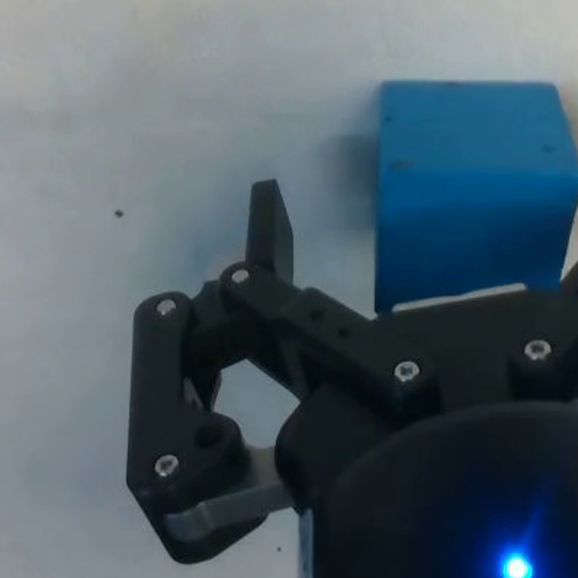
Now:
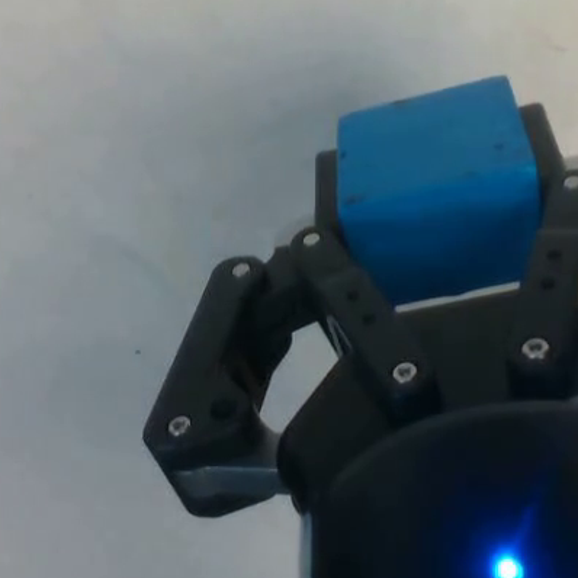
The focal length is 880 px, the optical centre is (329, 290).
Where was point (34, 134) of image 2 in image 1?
hidden
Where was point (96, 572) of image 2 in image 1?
out of view
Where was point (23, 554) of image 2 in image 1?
out of view
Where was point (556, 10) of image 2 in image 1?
out of view
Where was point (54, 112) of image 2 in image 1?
hidden
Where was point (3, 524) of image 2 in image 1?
out of view
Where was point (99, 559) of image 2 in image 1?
out of view
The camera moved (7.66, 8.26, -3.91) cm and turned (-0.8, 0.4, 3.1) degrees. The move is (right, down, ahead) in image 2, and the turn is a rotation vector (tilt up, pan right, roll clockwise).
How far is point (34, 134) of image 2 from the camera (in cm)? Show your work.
Match in image 1: hidden, so can't triangulate
Estimated depth ~ 36.2 cm
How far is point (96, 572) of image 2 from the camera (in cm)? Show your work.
Match in image 1: out of view, so can't triangulate
Estimated depth ~ 56.3 cm
